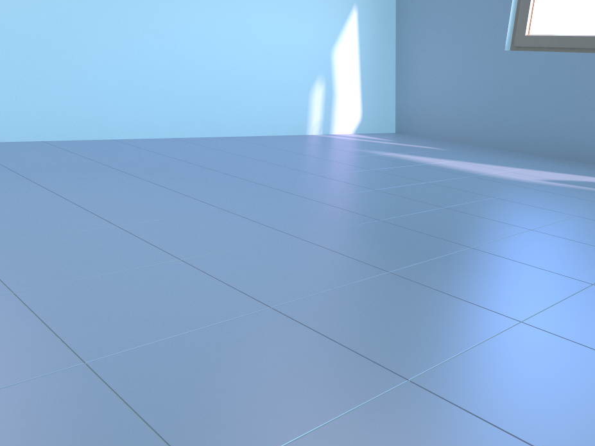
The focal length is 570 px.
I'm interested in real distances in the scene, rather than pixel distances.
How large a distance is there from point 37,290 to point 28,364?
0.31 m

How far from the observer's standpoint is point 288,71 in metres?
4.07

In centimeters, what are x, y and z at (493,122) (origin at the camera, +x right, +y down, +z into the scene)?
(148, -75, 426)

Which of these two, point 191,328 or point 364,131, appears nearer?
point 191,328

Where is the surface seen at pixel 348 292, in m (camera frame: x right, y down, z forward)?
(0.12, 0.16, 1.28)

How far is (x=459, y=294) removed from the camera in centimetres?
131

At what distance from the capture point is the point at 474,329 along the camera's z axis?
3.72ft

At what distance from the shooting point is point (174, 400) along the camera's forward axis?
32.9 inches

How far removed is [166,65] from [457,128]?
90.9 inches

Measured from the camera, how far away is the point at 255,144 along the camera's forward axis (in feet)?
11.9

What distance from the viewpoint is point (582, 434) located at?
811 millimetres

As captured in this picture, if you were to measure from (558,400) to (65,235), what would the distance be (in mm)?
1260

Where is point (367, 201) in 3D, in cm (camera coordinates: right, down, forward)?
(27, -9, 222)

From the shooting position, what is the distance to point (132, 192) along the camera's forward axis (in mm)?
2092

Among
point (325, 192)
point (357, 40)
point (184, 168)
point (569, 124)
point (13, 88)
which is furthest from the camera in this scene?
point (357, 40)

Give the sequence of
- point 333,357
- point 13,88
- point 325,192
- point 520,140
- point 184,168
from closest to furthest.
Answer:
point 333,357, point 325,192, point 184,168, point 13,88, point 520,140

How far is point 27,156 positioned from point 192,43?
52.9 inches

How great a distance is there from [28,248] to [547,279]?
132 centimetres

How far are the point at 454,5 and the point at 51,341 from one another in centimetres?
421

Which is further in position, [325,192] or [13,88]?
[13,88]

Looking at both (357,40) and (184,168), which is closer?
(184,168)

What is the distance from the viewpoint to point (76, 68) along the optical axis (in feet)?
10.4

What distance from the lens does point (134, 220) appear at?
174 cm
